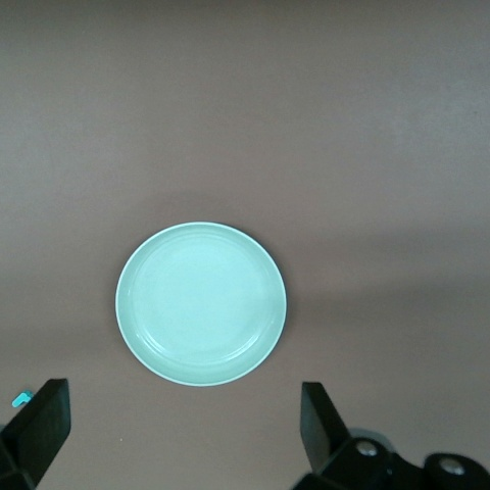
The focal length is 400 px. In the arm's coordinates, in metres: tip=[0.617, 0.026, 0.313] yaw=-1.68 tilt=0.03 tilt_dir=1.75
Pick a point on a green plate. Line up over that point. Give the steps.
Green plate: pixel (201, 303)
Spot straight below the gripper: (212, 263)
Offset right in the picture ≈ -0.013 m
Offset up in the picture ≈ -0.050 m
Picture right, in the arm's axes = (cos(yaw), sin(yaw)) = (cos(-1.68), sin(-1.68)) = (-0.109, -0.994)
Picture up, in the arm's axes = (-sin(yaw), cos(yaw)) = (0.994, -0.109)
Move = offset right × picture right + offset up × picture up = -0.013 × (-0.109, -0.994) + (-0.050) × (0.994, -0.109) = (-0.048, 0.018) m
New position = tip + move = (0.617, 0.026) + (-0.048, 0.018) = (0.569, 0.044) m
Distance to move = √((-0.048)² + 0.018²) = 0.051 m
Lined up to begin with (within 0.02 m)? 0.051 ≥ 0.02, so no
